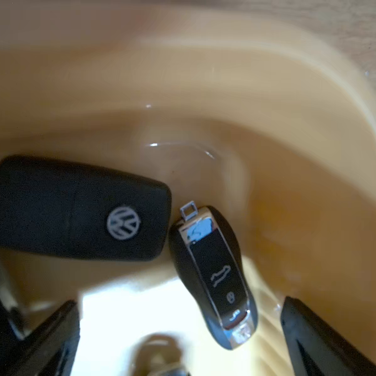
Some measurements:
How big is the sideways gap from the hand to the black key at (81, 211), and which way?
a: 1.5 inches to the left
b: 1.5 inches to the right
a

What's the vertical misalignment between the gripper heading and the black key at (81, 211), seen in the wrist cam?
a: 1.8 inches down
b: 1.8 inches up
b

